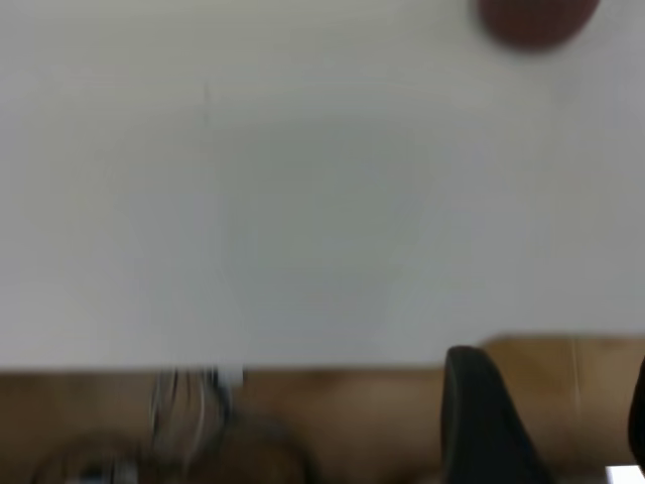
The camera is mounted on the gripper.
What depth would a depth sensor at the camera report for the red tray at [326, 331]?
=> I can't see the red tray here.
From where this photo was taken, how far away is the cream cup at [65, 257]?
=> I can't find the cream cup in this picture.
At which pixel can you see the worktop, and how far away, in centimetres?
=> [303, 202], 49.1cm
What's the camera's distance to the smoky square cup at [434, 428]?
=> I don't see a smoky square cup.
